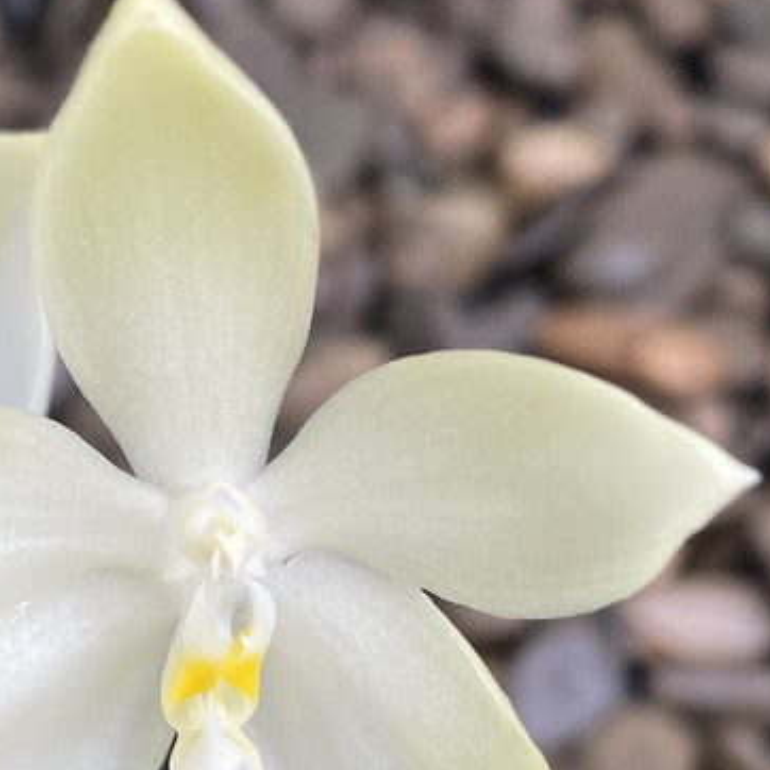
How long would a straight line from the brown pebble at (x=634, y=347) to the surface at (x=690, y=358) be (centimetres)? Tell me briefly. Answer: Roughly 0.4 centimetres.
How long would a straight line from the surface at (x=439, y=256) to the surface at (x=620, y=303) be (centimetres)? Tell me briefly. Answer: Roughly 1.5 centimetres.
Which object has the greater depth, the surface at (x=620, y=303) or the surface at (x=5, y=524)? Answer in a sentence. Answer: My answer is the surface at (x=620, y=303).
Depth estimate for the brown pebble at (x=634, y=347), please. Use centimetres. Tell me briefly. Answer: About 20.3 centimetres from the camera.
What distance is the surface at (x=690, y=358) from the camera at (centimetres)? Tell me briefly. Answer: 20.2 centimetres, roughly.
Report the depth value at the surface at (x=439, y=256). Use centimetres. Tell me briefly. Answer: Roughly 20.7 centimetres from the viewpoint.
